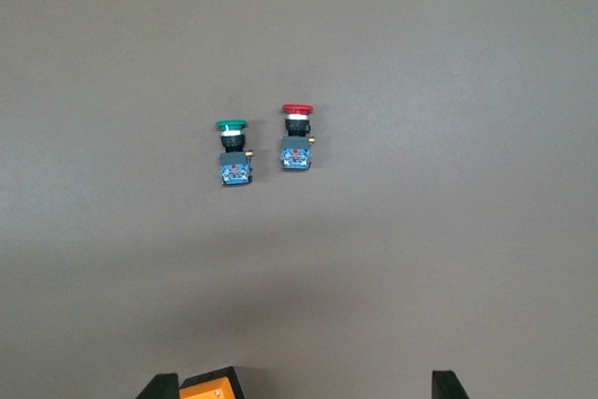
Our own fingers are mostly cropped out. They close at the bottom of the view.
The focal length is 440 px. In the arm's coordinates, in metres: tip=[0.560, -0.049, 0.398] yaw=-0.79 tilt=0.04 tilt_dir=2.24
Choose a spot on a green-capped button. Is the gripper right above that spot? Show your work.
Green-capped button: at (232, 152)
Going straight down, the gripper lands at: (336, 233)
Gap right in the image ≈ -0.124 m
Gap up in the image ≈ 0.103 m
Image right, in the arm's axes = (cos(yaw), sin(yaw)) = (cos(-0.79), sin(-0.79)) = (0.704, -0.710)
Image up, in the arm's axes = (-sin(yaw), cos(yaw)) = (0.710, 0.704)
Move = gap right × image right + gap up × image up = -0.124 × (0.704, -0.710) + 0.103 × (0.710, 0.704) = (-0.014, 0.161) m
Goal = tip + move = (0.560, -0.049) + (-0.014, 0.161) = (0.546, 0.112) m
Length of the move = √((-0.014)² + 0.161²) = 0.162 m
Lined up (within 0.02 m)? 0.162 ≥ 0.02, so no
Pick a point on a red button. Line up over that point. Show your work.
Red button: at (296, 135)
Going straight down, the gripper lands at: (336, 233)
Gap right in the image ≈ -0.047 m
Gap up in the image ≈ 0.122 m
Image right, in the arm's axes = (cos(yaw), sin(yaw)) = (cos(-0.79), sin(-0.79)) = (0.704, -0.710)
Image up, in the arm's axes = (-sin(yaw), cos(yaw)) = (0.710, 0.704)
Move = gap right × image right + gap up × image up = -0.047 × (0.704, -0.710) + 0.122 × (0.710, 0.704) = (0.054, 0.119) m
Goal = tip + move = (0.560, -0.049) + (0.054, 0.119) = (0.614, 0.070) m
Length of the move = √(0.054² + 0.119²) = 0.131 m
Lined up to begin with (within 0.02 m)? 0.131 ≥ 0.02, so no
